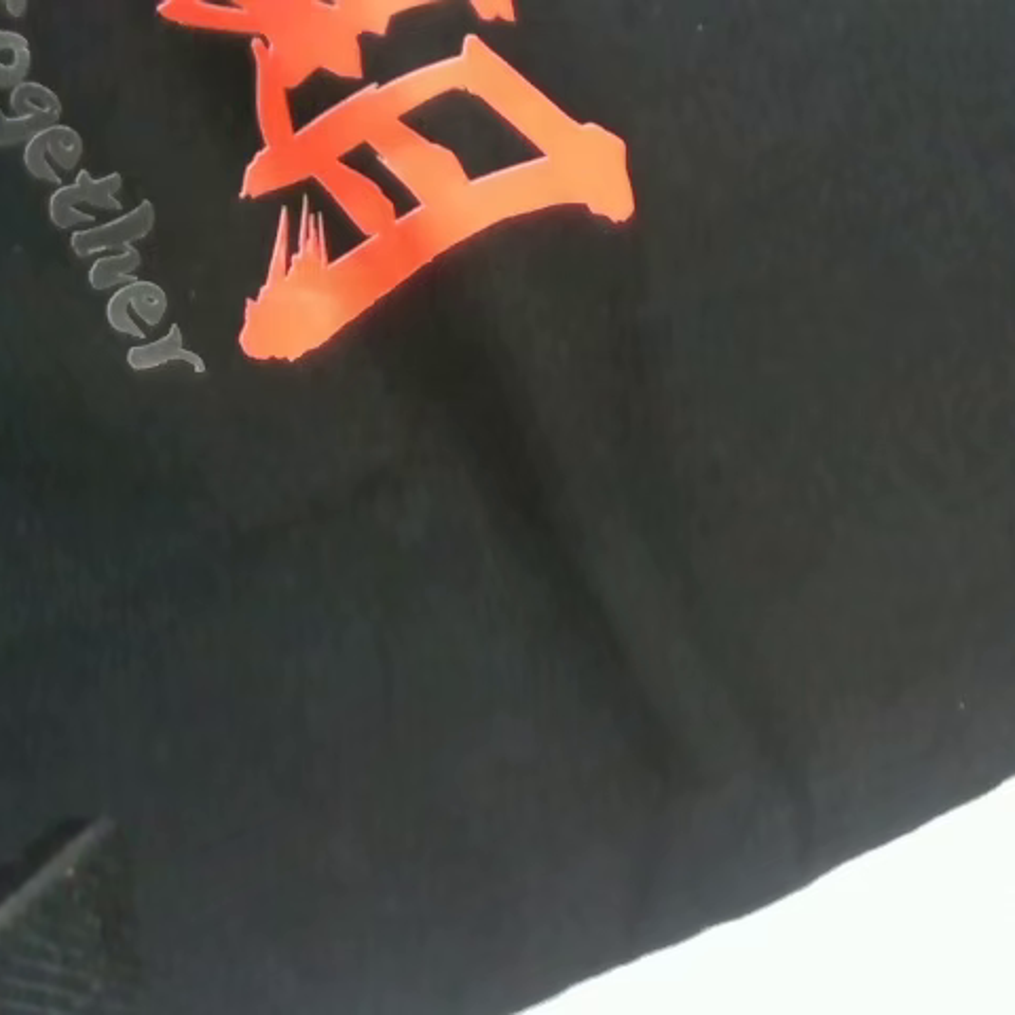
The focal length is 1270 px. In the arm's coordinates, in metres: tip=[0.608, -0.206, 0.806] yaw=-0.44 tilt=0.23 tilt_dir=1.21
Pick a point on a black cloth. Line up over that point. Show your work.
Black cloth: at (487, 643)
Where the gripper would land: (630, 615)
Error right in the image ≈ -0.022 m
Error up in the image ≈ -0.004 m
Image right, in the arm's axes = (cos(yaw), sin(yaw)) = (cos(-0.44), sin(-0.44)) = (0.905, -0.426)
Image up, in the arm's axes = (-sin(yaw), cos(yaw)) = (0.426, 0.905)
Move = error right × image right + error up × image up = -0.022 × (0.905, -0.426) + (-0.004) × (0.426, 0.905) = (-0.022, 0.006) m
New position = tip + move = (0.608, -0.206) + (-0.022, 0.006) = (0.586, -0.200) m
Distance to move = √((-0.022)² + 0.006²) = 0.023 m
Lined up already (within 0.02 m)? 0.023 ≥ 0.02, so no
